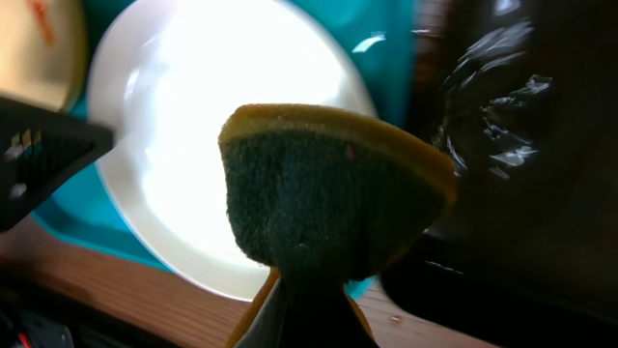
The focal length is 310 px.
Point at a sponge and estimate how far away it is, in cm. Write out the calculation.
Position in the image: (328, 194)
Edge pixels: (227, 191), (455, 198)
Size in pixels = √((455 − 227)² + (198 − 191)²) = 228 px
Physical size ≈ 5.4 cm
Distance = focal length × physical size ÷ size in pixels = 310 × 5.4 ÷ 228 = 7.3 cm
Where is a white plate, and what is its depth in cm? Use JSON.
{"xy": [183, 126], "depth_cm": 19.8}
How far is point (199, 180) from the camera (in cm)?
20.9
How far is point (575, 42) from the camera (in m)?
0.125
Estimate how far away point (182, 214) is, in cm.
22.3
